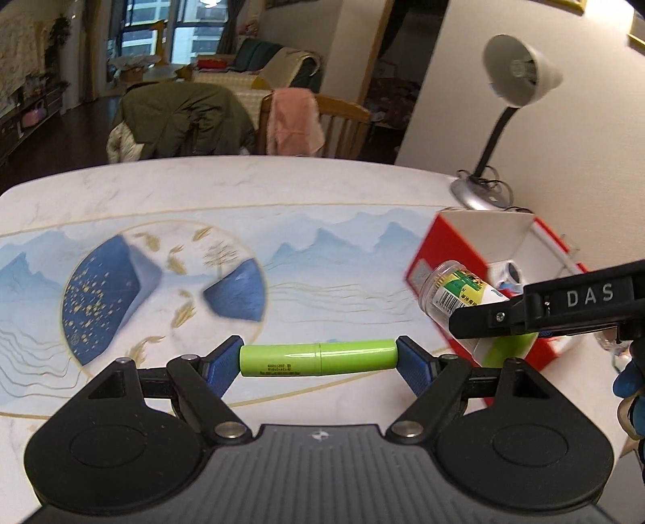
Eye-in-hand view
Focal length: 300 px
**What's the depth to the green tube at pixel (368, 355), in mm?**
~134 mm

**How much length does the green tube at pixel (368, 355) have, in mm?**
~73 mm

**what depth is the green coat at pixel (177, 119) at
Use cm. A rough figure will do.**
~97 cm

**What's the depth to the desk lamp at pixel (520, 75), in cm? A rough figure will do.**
~37 cm

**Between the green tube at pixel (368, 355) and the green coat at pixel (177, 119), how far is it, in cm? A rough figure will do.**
~119 cm

